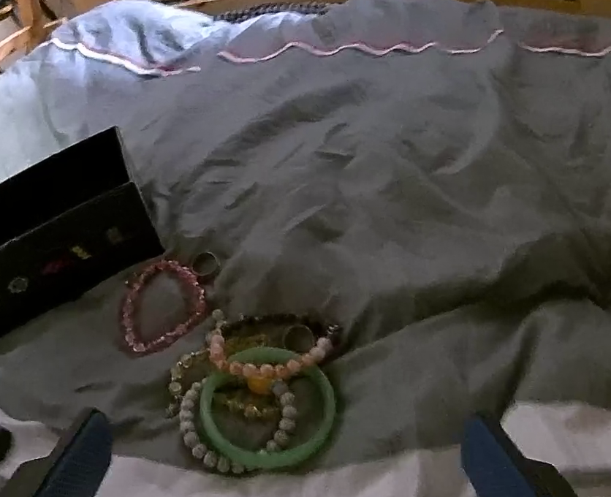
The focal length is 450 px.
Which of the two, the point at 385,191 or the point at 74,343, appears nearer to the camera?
the point at 74,343

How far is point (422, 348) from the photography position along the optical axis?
23.4 centimetres

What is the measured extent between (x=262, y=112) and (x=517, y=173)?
0.249 metres

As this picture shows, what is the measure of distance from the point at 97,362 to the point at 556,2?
1.004 m

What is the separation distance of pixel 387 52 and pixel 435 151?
25.4 centimetres

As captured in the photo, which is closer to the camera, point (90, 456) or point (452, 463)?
point (90, 456)

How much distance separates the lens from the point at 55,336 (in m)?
0.278

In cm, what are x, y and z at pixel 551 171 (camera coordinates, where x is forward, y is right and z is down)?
(30.7, 18.8, -6.3)

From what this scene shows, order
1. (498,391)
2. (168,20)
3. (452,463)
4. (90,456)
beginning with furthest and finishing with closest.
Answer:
(168,20)
(498,391)
(452,463)
(90,456)

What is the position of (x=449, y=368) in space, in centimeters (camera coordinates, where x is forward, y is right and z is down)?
(22.2, 7.6, 6.1)

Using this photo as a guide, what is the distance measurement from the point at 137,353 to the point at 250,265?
3.65 inches

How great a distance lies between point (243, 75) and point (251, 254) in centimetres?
31.4

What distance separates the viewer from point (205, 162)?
0.382 m

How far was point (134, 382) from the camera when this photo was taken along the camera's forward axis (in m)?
0.247

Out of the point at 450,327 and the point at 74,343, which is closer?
the point at 450,327

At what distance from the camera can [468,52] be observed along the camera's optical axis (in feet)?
1.624

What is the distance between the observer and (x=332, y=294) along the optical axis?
27.4cm

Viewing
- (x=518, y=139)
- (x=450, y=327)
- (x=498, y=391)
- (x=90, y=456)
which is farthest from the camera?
(x=518, y=139)

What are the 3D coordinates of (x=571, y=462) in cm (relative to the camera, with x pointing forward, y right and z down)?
(15.1, 11.4, 8.6)

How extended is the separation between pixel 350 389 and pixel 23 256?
23.0 centimetres

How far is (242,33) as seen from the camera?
0.622 metres

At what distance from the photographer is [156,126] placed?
0.461 meters

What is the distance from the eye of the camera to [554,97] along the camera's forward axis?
39.4 cm
